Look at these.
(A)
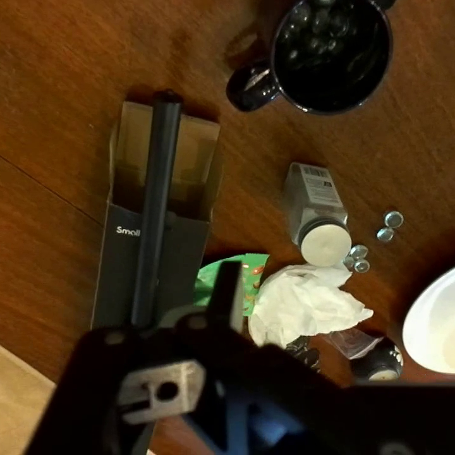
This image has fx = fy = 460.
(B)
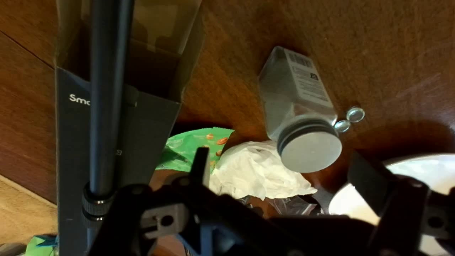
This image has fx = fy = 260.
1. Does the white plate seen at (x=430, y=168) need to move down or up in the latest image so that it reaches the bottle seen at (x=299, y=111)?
up
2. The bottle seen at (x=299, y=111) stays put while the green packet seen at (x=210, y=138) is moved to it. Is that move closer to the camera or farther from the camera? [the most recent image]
closer
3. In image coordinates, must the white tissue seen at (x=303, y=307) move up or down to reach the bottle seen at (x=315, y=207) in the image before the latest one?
up
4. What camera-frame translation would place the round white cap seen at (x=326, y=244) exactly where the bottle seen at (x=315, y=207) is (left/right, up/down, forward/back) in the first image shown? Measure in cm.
0.9cm to the left, then 3.0cm up, then 0.8cm forward
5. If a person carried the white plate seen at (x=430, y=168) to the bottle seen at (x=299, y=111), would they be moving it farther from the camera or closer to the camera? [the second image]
closer
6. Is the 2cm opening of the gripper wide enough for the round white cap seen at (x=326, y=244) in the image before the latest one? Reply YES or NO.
NO
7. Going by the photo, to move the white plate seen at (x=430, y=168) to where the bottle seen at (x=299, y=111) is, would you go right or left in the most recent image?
left
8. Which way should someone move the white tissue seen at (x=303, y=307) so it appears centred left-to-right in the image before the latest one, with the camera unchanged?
left
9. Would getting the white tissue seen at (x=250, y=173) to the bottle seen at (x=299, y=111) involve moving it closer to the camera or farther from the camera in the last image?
closer
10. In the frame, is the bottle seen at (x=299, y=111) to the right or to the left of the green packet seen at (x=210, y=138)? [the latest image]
right
